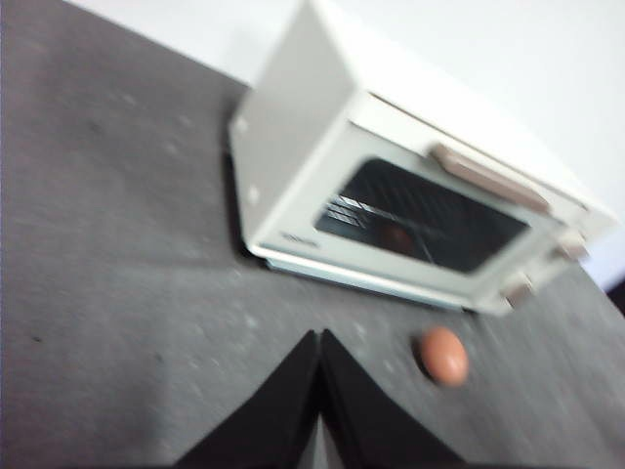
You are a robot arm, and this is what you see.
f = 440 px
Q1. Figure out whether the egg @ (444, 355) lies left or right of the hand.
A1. right

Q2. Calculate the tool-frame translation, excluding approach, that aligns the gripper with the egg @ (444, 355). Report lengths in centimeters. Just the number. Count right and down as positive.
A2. [12, 20]

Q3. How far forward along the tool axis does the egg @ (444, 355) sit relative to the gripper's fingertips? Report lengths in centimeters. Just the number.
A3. 27

